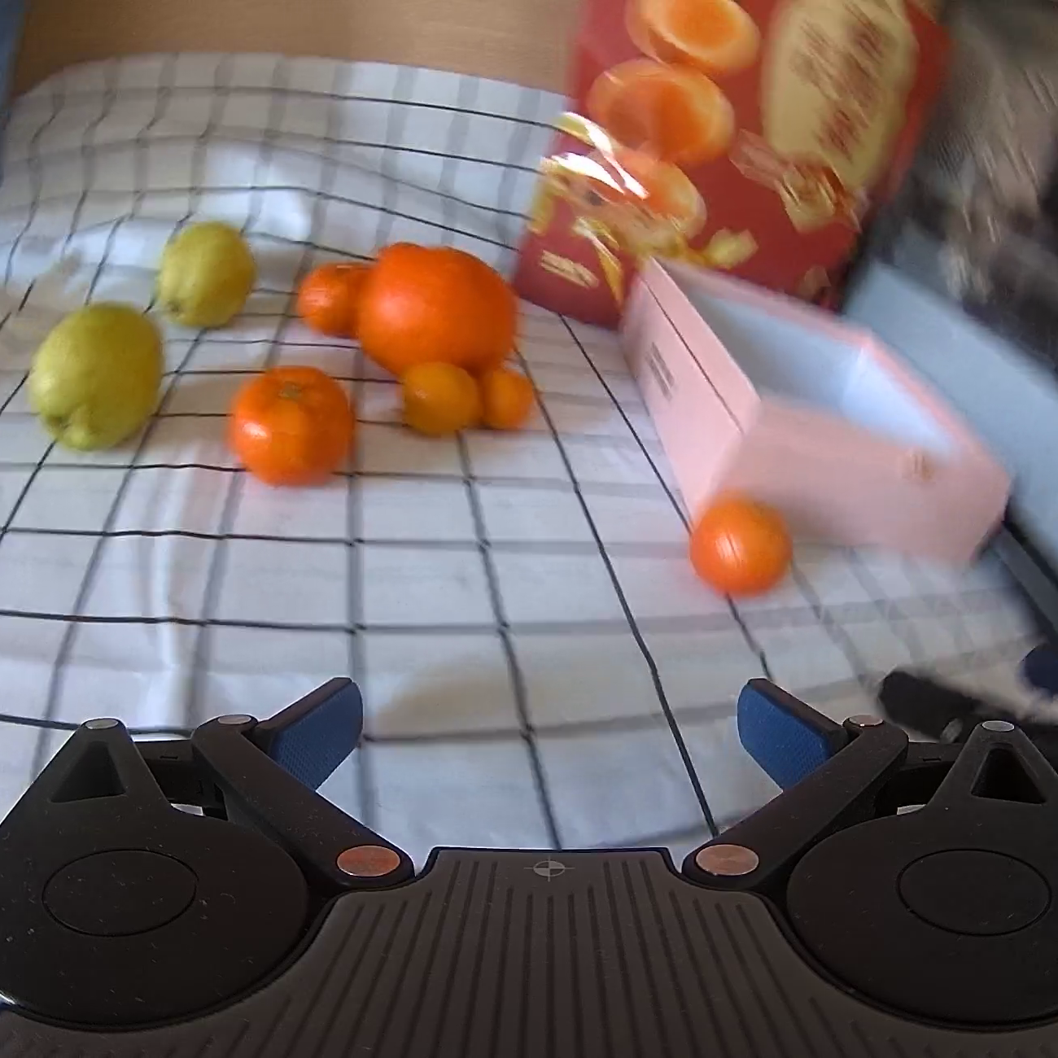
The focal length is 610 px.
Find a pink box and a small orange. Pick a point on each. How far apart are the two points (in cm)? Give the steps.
Pink box: at (773, 402), depth ~ 22.7 cm
Small orange: at (741, 548), depth ~ 21.7 cm
Offset in the image plane ~ 6.1 cm
Depth offset = 22.7 - 21.7 = 1.0 cm
Distance = sqrt(offset in the image plane**2 + depth offset**2) = sqrt(6.1**2 + 1.0**2) = 6.2 cm
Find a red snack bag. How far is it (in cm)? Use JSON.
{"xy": [732, 137], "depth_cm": 32.3}
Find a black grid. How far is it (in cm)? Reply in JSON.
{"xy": [325, 192], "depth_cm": 33.9}
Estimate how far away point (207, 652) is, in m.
0.16
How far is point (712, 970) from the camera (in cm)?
4.4
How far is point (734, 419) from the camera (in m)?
0.24
